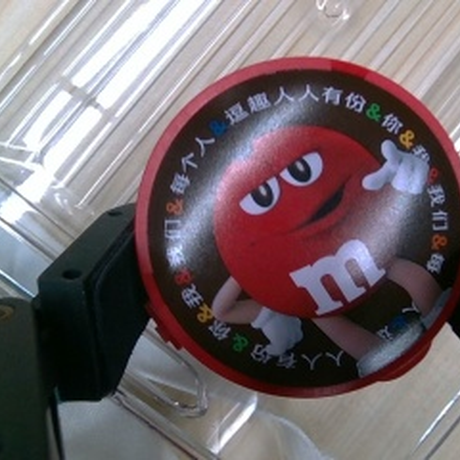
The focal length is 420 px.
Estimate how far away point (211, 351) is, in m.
0.08
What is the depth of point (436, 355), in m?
0.17
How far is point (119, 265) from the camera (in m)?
0.08
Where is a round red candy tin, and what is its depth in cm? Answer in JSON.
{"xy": [305, 219], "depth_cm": 8.1}
